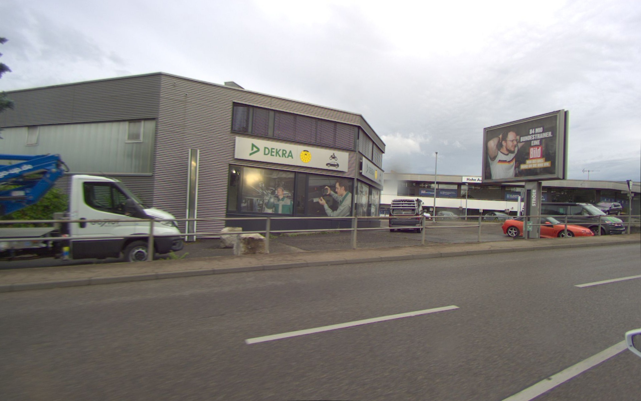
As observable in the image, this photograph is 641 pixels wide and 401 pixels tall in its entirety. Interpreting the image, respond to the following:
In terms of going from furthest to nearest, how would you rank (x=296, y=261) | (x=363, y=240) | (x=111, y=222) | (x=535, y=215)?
(x=535, y=215), (x=363, y=240), (x=111, y=222), (x=296, y=261)

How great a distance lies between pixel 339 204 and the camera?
18.3m

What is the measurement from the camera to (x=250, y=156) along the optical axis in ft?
52.1

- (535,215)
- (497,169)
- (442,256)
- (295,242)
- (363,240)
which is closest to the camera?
(442,256)

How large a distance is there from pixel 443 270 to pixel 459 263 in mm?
998

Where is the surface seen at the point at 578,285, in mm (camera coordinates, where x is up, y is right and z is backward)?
(-1444, 4646, -5977)

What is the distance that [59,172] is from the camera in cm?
803

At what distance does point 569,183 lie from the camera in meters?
44.8

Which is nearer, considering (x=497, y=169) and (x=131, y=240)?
(x=131, y=240)

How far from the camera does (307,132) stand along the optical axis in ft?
57.4

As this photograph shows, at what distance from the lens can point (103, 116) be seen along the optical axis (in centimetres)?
1550

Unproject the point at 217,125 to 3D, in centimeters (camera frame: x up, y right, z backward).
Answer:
(346, -492, -1538)

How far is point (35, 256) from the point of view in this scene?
303 inches

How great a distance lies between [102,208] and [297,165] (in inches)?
408

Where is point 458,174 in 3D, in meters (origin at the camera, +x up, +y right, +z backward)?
(3.94, 19.58, -47.49)

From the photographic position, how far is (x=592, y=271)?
23.7ft

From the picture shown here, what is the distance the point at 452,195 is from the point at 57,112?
44.9m

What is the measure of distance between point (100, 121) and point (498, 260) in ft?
57.8

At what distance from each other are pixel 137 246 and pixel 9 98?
9164mm

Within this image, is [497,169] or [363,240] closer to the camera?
[363,240]

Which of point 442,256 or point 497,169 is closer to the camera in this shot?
point 442,256

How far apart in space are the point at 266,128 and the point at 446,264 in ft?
38.3

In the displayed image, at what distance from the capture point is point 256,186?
16.3 metres
